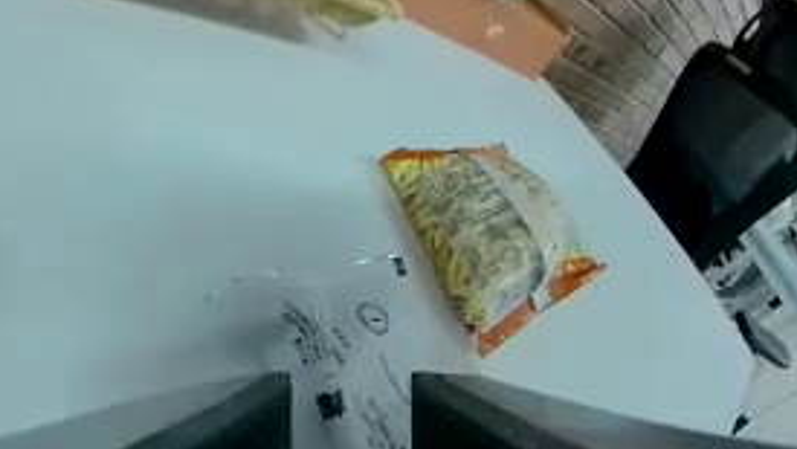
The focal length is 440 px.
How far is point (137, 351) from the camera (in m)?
0.11
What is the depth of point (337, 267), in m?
0.16
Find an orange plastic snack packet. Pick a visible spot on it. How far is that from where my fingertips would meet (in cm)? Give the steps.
Where the fingertips would meet: at (380, 370), depth: about 11.0 cm
Orange plastic snack packet: at (499, 238), depth: about 17.8 cm
Forward = object depth - fingertip depth = 17.8 - 11.0 = 6.8 cm
Right of the fingertips: about 5.5 cm
Down from the fingertips: about -2.4 cm
Straight-line distance = sqrt(forward^2 + right^2 + down^2) = sqrt(6.8^2 + 5.5^2 + (-2.4)^2) = 9.1 cm
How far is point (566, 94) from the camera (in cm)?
96.0
